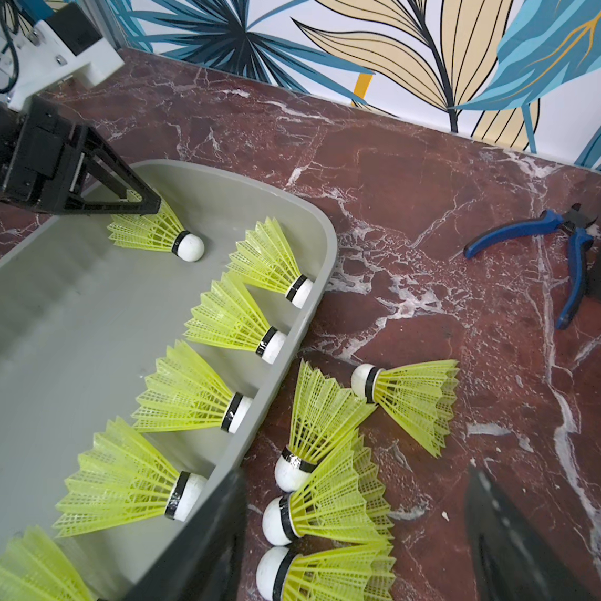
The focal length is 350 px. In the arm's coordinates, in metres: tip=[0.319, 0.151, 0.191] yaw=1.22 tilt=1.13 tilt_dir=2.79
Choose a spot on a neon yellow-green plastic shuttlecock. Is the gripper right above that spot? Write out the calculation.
Neon yellow-green plastic shuttlecock: at (28, 576)
Spot straight below the gripper: (354, 536)
Error right in the picture ≈ -0.179 m
Error up in the picture ≈ -0.020 m
Picture right, in the arm's axes = (cos(yaw), sin(yaw)) = (cos(1.22), sin(1.22)) = (0.344, 0.939)
Picture up, in the arm's axes = (-sin(yaw), cos(yaw)) = (-0.939, 0.344)
Move = error right × picture right + error up × picture up = -0.179 × (0.344, 0.939) + (-0.020) × (-0.939, 0.344) = (-0.043, -0.175) m
Goal = tip + move = (0.319, 0.151) + (-0.043, -0.175) = (0.276, -0.024) m
Length of the move = √((-0.043)² + (-0.175)²) = 0.180 m
Lined up (within 0.02 m)? 0.180 ≥ 0.02, so no
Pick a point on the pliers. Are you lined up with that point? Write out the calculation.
Pliers: at (574, 221)
Spot straight below the gripper: (354, 536)
Error right in the picture ≈ 0.226 m
Error up in the picture ≈ 0.258 m
Picture right, in the arm's axes = (cos(yaw), sin(yaw)) = (cos(1.22), sin(1.22)) = (0.344, 0.939)
Picture up, in the arm's axes = (-sin(yaw), cos(yaw)) = (-0.939, 0.344)
Move = error right × picture right + error up × picture up = 0.226 × (0.344, 0.939) + 0.258 × (-0.939, 0.344) = (-0.165, 0.301) m
Goal = tip + move = (0.319, 0.151) + (-0.165, 0.301) = (0.154, 0.452) m
Length of the move = √((-0.165)² + 0.301²) = 0.343 m
Lined up (within 0.02 m)? 0.343 ≥ 0.02, so no
